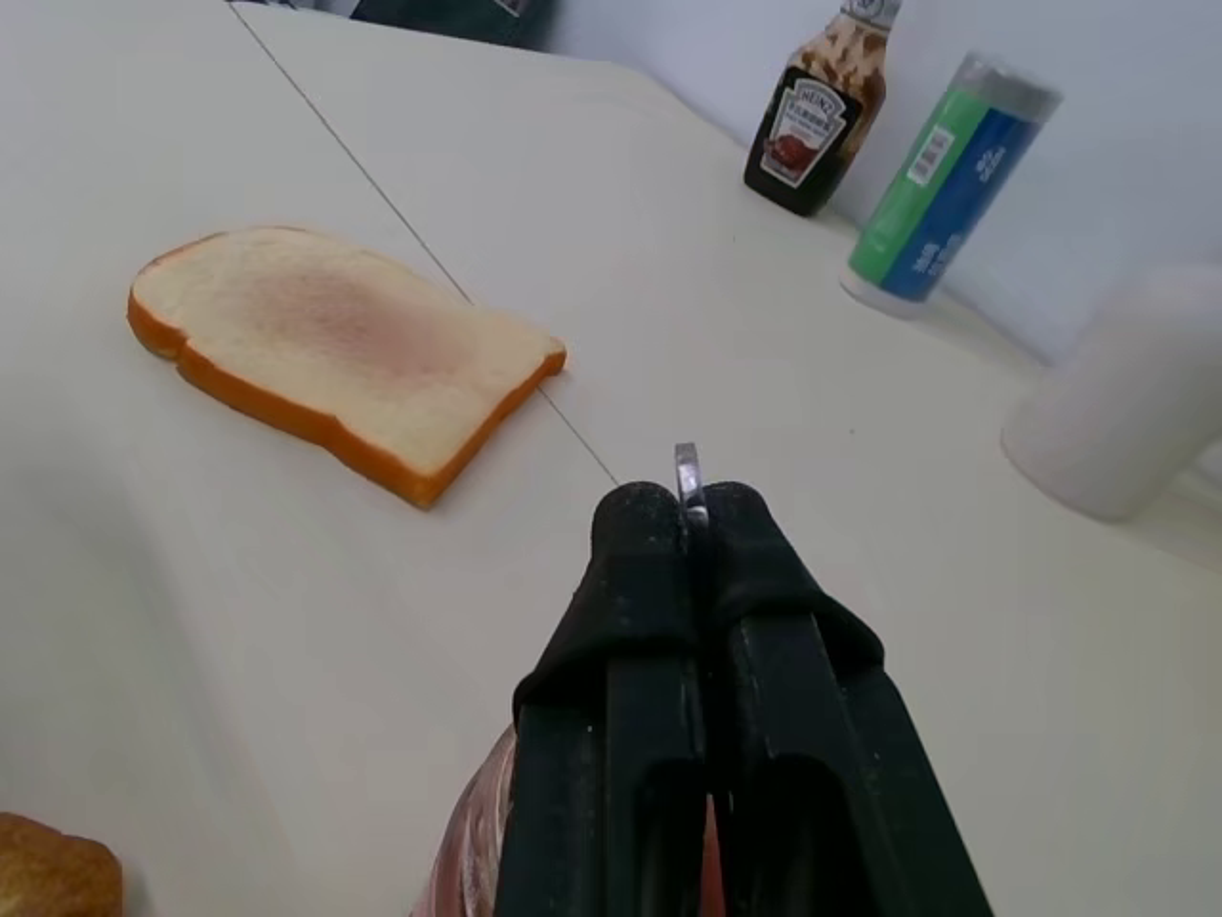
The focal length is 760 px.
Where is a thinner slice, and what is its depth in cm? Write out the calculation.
Position in the image: (335, 354)
Endpoints: (171, 252), (497, 427)
Size in pixels = √((497 - 171)² + (427 - 252)²) = 370 px
Real size ≈ 13.8 cm
Distance from the camera = focal length · real size / size in pixels = 760 · 13.8 / 370 = 28.3 cm
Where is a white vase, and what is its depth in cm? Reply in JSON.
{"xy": [1127, 392], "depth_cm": 34.7}
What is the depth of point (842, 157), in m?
0.554
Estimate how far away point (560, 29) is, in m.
0.867
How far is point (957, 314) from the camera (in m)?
0.540
